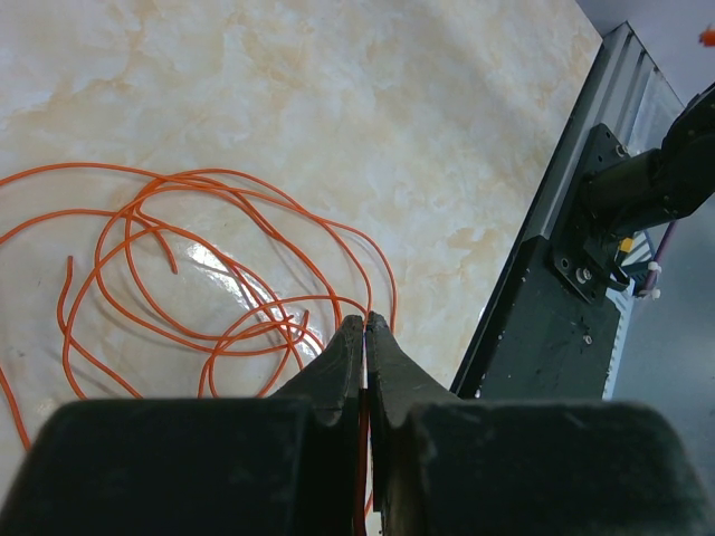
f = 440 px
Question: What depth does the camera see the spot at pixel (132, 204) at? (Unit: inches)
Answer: 7.9 inches

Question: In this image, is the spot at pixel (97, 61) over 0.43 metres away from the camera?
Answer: no

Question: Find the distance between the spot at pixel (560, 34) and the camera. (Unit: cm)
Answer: 46.0 centimetres

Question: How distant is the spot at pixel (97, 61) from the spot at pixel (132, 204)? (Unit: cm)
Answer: 7.4 centimetres

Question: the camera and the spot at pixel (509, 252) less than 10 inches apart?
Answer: no

